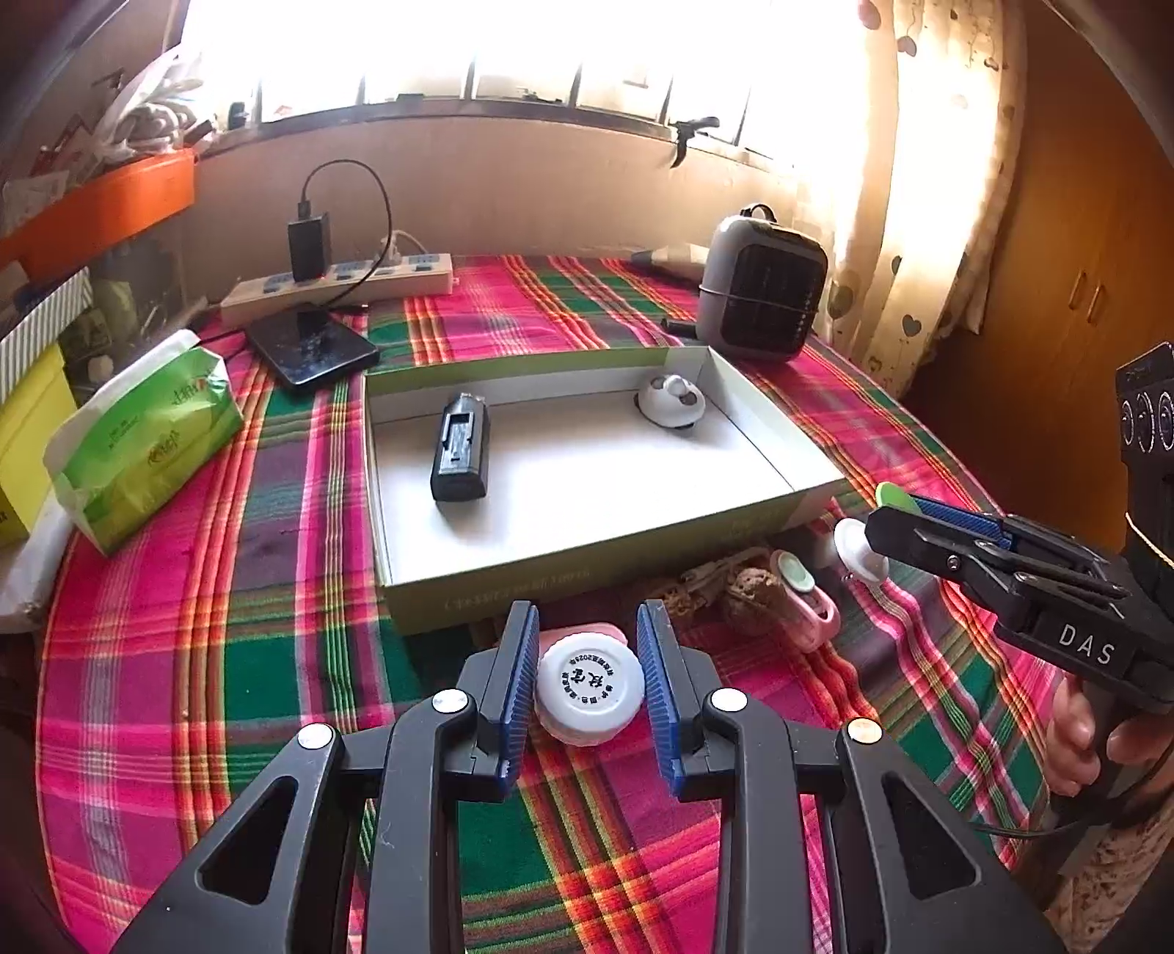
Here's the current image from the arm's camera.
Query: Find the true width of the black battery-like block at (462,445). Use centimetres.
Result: Around 2.6 cm across.
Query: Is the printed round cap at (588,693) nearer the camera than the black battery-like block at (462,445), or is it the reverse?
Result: Looks like the printed round cap.
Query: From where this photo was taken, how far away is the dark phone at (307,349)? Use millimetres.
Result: 290 mm or so.
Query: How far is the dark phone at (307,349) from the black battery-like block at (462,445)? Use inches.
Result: The distance is about 7.6 in.
